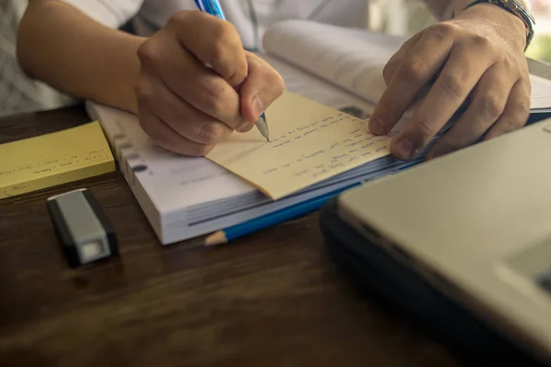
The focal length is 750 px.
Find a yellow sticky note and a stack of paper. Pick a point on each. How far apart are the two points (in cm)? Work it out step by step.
Yellow sticky note: at (300, 147), depth ≈ 51.5 cm
Stack of paper: at (271, 166), depth ≈ 49.1 cm
Gap across the image ≈ 2.4 cm
Depth gap = 51.5 − 49.1 = 2.4 cm
Total distance = √(gap across the image² + depth gap²) = √(2.4² + 2.4²) = 3.4 cm
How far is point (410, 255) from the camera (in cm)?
38.9
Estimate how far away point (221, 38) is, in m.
0.467
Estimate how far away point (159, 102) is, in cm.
50.6
